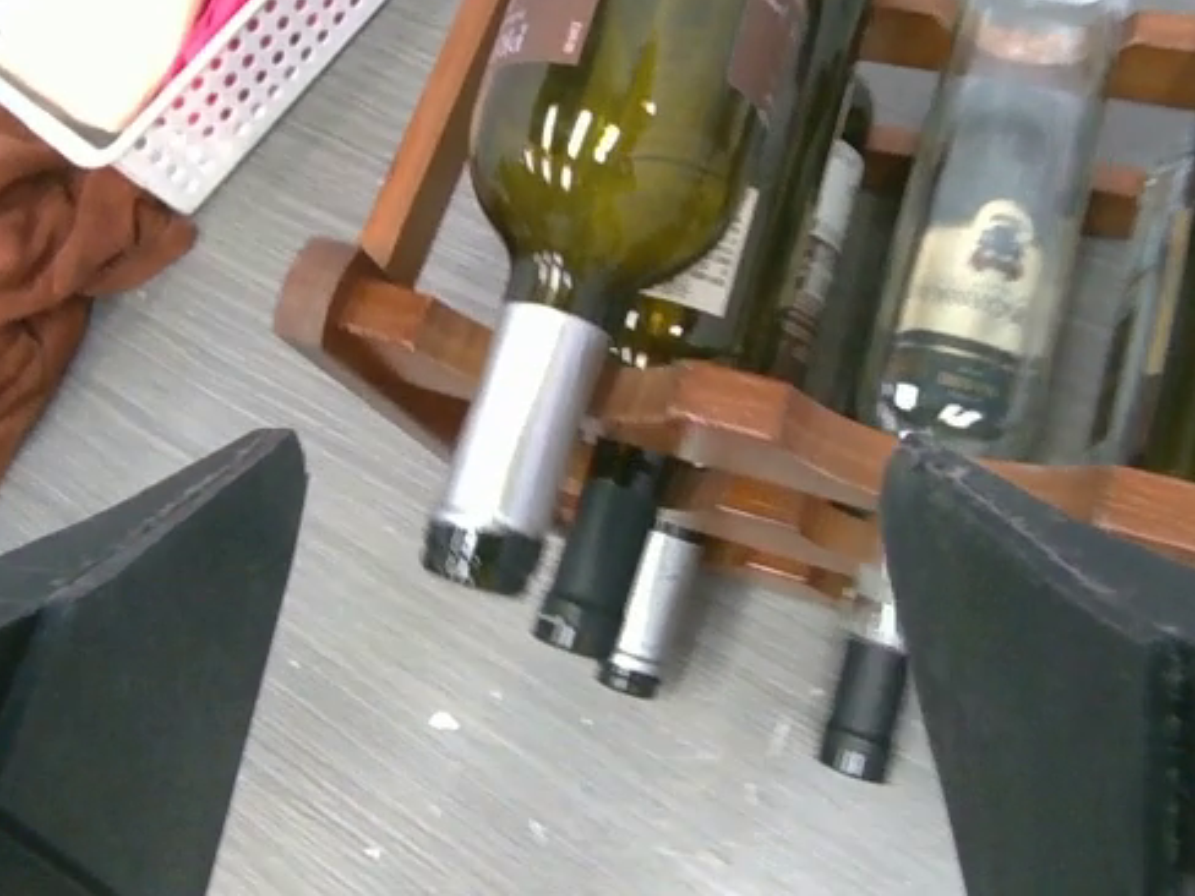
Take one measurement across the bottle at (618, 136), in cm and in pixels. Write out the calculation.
True span ~ 6.8 cm
Edges: (477, 95), (743, 174)
Apparent span = sqrt((743 - 477)**2 + (174 - 95)**2) = 277 px
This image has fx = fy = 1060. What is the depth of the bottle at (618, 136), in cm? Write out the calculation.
Depth = focal length * true span / apparent span = 1060 * 6.8 / 277 = 26.0 cm
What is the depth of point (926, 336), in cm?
33.2
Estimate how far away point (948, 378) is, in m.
0.33
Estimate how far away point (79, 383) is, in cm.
60.2
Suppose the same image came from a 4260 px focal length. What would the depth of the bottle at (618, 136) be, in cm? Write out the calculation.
Depth = focal length * true span / apparent span = 4260 * 6.8 / 277 = 104.6 cm
